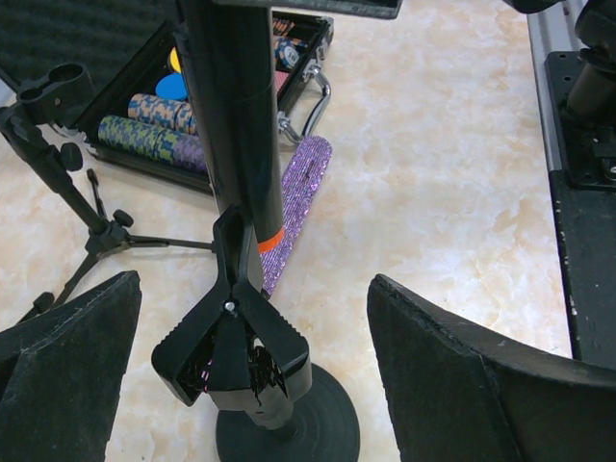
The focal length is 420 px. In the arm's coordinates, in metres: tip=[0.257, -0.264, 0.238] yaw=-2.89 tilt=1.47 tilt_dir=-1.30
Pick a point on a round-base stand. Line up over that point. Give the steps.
Round-base stand: at (322, 440)
Spot straight below the gripper: (249, 285)
Offset right in the picture: about 0.014 m
Offset up in the picture: about -0.023 m
Picture right, in the arm's axes = (cos(yaw), sin(yaw)) = (cos(-2.89), sin(-2.89)) = (-0.969, -0.249)
Picture up, in the arm's axes = (-sin(yaw), cos(yaw)) = (0.249, -0.969)
Move = offset right * picture right + offset up * picture up = 0.014 * (-0.969, -0.249) + (-0.023) * (0.249, -0.969) = (-0.019, 0.019) m
Goal = tip + move = (0.257, -0.264) + (-0.019, 0.019) = (0.238, -0.245) m
Distance to move = sqrt((-0.019)^2 + 0.019^2) = 0.027 m
Already lined up (within 0.02 m)? 0.027 >= 0.02, so no
